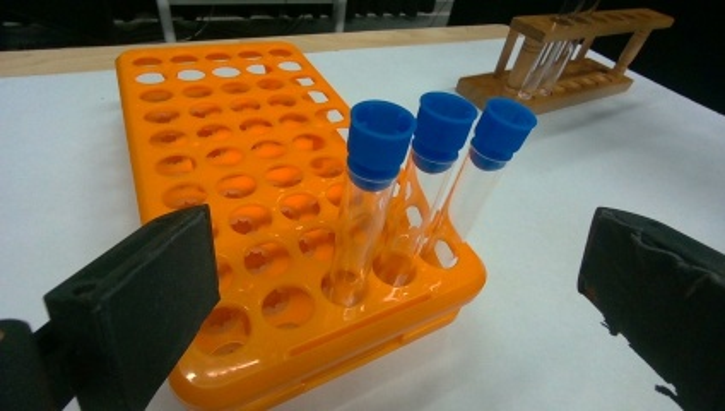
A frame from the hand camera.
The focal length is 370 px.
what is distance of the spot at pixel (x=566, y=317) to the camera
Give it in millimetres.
About 205 mm.
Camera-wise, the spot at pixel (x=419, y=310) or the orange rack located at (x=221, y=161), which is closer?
The spot at pixel (x=419, y=310).
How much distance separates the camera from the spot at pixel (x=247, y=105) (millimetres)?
About 227 mm.
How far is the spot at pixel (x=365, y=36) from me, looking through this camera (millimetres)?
About 515 mm.
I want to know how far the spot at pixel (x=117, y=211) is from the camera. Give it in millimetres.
About 210 mm.
